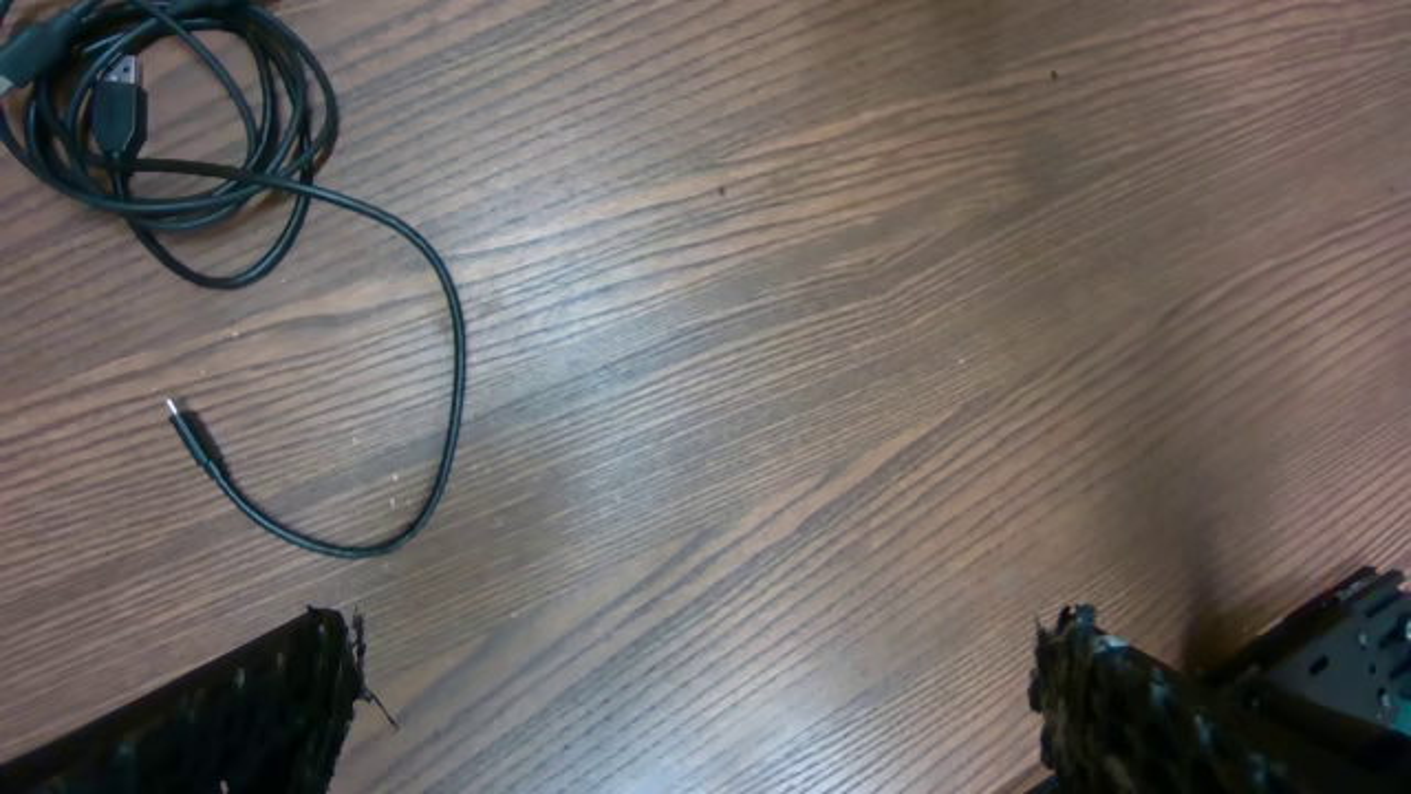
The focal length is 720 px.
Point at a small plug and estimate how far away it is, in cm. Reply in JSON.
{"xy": [120, 98], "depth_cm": 28.5}
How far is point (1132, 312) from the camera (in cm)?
41.5
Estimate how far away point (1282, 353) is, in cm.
44.3
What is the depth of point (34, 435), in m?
0.277
